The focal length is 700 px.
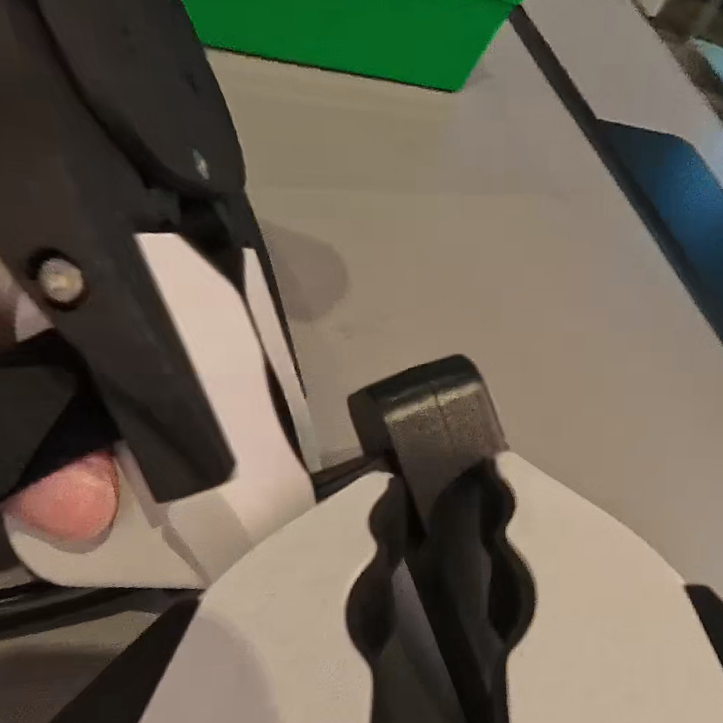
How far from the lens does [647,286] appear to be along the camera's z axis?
1.202 ft

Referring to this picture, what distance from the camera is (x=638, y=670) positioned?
2.89 inches

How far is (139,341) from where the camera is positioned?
11.0cm

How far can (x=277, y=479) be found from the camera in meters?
0.132

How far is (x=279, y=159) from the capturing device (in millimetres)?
307

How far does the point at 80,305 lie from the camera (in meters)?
0.109

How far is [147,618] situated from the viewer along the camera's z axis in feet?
0.561

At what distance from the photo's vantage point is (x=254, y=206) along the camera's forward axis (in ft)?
0.930
